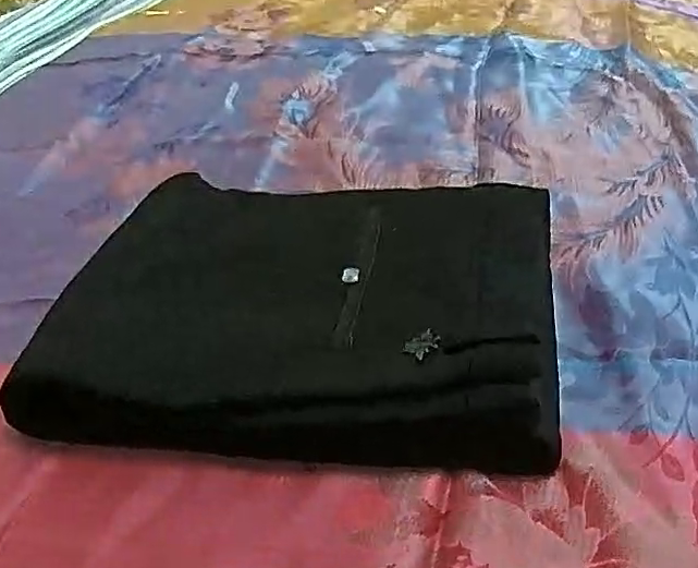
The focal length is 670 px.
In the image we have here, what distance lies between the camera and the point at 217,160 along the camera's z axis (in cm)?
59.7

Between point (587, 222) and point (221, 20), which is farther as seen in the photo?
point (221, 20)

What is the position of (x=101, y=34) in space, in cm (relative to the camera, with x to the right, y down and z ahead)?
(-40.3, -41.7, 99.1)

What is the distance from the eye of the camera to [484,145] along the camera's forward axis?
1.929 ft

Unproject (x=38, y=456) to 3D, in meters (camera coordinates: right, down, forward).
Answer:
(-0.174, 0.086, 0.336)

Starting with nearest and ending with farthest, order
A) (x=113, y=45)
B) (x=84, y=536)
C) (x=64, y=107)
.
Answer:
(x=84, y=536)
(x=64, y=107)
(x=113, y=45)

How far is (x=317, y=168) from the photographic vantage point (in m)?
0.570

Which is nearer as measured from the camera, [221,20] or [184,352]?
[184,352]

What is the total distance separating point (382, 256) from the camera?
393mm

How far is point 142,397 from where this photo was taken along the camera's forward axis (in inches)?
12.71

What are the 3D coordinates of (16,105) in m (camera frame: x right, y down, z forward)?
(-0.426, -0.245, 0.771)

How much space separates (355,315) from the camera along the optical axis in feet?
1.160

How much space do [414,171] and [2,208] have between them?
1.230 feet

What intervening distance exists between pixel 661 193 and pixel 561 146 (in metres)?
0.106

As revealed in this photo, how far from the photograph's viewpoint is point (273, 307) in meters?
0.369

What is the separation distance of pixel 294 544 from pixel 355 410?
2.69 inches

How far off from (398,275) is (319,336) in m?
0.062

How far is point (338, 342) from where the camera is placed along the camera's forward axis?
33.9 centimetres

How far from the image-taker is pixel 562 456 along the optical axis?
0.316 m

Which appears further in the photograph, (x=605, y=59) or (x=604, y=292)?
(x=605, y=59)

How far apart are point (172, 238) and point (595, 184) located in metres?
0.334

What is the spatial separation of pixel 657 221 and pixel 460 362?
26.8 cm

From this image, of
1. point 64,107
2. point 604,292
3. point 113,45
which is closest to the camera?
point 604,292
